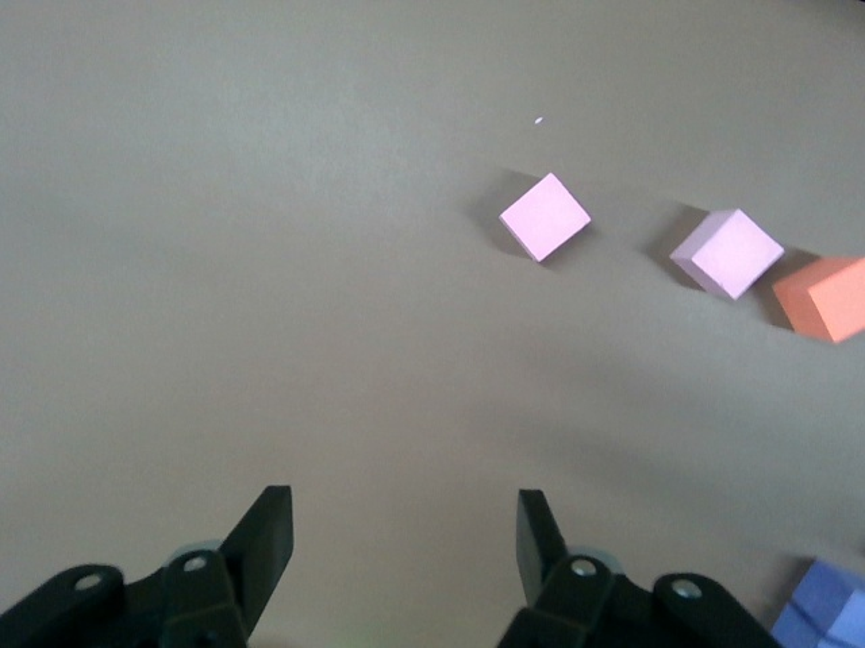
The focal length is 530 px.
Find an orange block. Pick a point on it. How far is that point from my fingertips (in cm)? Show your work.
Where the fingertips would meet: pixel (403, 527), depth ≈ 16.4 cm
Orange block: pixel (821, 297), depth ≈ 49.5 cm
Forward = object depth − fingertip depth = 49.5 − 16.4 = 33.1 cm
Right of the fingertips ≈ 37.7 cm
Down from the fingertips ≈ -9.3 cm
Distance = √(forward² + right² + down²) = √(33.1² + 37.7² + (-9.3)²) = 51.0 cm
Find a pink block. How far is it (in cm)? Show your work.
Pixel: (545, 216)
Edges: (518, 241), (571, 195)
Apparent size = √((571 − 518)² + (241 − 195)²) = 70 px
Physical size ≈ 6.6 cm
Depth = focal length × physical size / apparent size = 530 × 6.6 / 70 = 50.0 cm
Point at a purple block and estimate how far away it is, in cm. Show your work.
Pixel: (725, 255)
Edges: (699, 227), (754, 280)
Apparent size = √((754 − 699)² + (280 − 227)²) = 76 px
Physical size ≈ 7.5 cm
Depth = focal length × physical size / apparent size = 530 × 7.5 / 76 = 52.3 cm
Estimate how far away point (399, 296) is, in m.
0.585
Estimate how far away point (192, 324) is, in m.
0.607
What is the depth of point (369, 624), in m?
0.654
